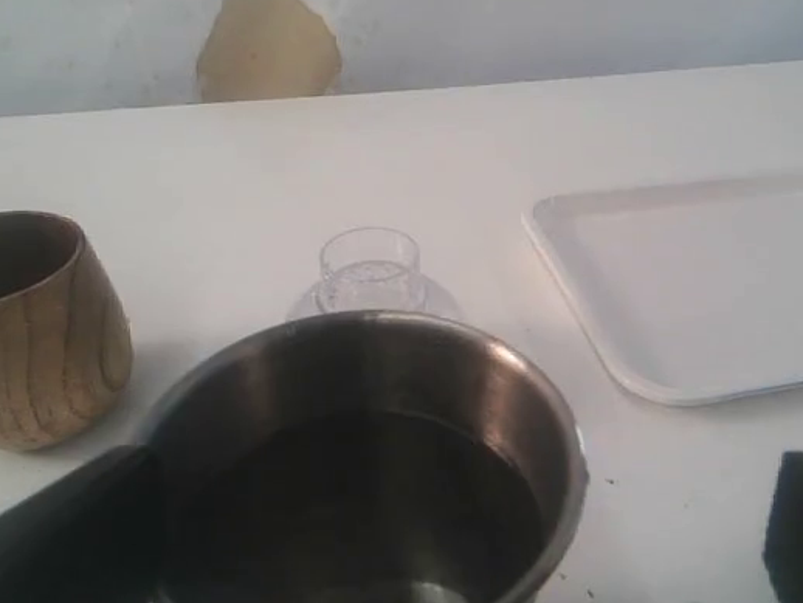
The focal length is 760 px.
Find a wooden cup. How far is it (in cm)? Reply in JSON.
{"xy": [33, 329], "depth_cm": 27.4}
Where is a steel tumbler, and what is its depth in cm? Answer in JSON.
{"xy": [368, 509], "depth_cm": 19.4}
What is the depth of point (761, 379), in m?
0.335
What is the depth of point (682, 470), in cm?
30.4
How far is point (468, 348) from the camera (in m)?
0.173
